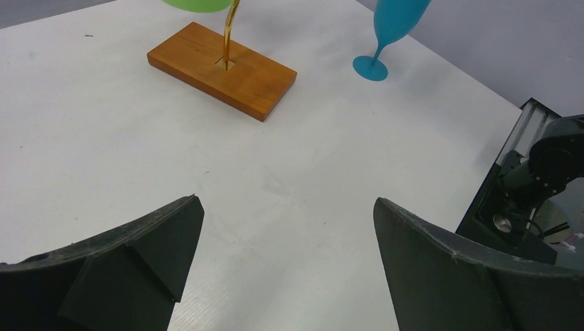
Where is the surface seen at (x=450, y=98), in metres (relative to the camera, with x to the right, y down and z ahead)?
(0.318, -0.145, 0.611)

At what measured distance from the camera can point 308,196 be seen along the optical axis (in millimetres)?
412

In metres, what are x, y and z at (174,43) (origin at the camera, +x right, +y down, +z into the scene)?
(-0.200, -0.207, 0.489)

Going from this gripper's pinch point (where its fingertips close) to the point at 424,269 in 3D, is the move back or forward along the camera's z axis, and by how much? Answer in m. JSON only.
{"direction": "back", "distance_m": 0.062}

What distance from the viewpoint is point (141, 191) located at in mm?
365

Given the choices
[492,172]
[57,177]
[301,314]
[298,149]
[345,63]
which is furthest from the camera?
[345,63]

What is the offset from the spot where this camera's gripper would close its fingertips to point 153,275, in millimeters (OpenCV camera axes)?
(-44, 20, -48)

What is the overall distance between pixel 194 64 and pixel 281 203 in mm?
267

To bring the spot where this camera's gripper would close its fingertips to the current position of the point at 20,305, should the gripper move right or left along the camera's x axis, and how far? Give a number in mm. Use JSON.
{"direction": "left", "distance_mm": 46}

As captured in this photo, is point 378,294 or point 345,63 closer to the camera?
point 378,294

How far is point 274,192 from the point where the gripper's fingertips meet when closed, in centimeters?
25.6

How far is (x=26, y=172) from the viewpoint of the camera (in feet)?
1.14

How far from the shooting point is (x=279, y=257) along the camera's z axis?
359 mm

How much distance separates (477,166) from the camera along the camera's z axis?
20.52 inches

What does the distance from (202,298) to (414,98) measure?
0.51 m

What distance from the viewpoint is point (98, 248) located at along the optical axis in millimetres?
81

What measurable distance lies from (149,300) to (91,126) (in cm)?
38.9

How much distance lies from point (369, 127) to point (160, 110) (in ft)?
1.09

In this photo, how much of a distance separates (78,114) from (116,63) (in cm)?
11.2

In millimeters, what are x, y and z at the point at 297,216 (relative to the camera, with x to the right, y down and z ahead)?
(1, 63, 393)

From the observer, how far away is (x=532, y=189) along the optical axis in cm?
44.2

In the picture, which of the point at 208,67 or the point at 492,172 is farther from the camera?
the point at 492,172

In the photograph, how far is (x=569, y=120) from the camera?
0.40 metres

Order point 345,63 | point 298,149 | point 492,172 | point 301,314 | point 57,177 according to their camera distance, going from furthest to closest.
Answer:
point 345,63 → point 492,172 → point 298,149 → point 57,177 → point 301,314

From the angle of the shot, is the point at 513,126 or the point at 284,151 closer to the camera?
the point at 284,151

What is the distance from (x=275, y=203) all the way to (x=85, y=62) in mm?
366

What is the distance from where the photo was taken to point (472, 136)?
562mm
